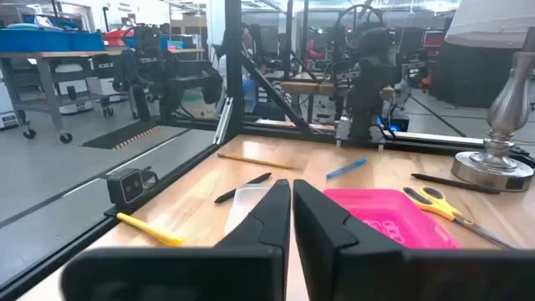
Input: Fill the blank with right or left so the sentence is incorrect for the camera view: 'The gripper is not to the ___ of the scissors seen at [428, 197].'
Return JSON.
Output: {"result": "left"}
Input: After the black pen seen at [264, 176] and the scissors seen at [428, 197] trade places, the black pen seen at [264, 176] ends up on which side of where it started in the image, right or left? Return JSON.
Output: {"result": "right"}
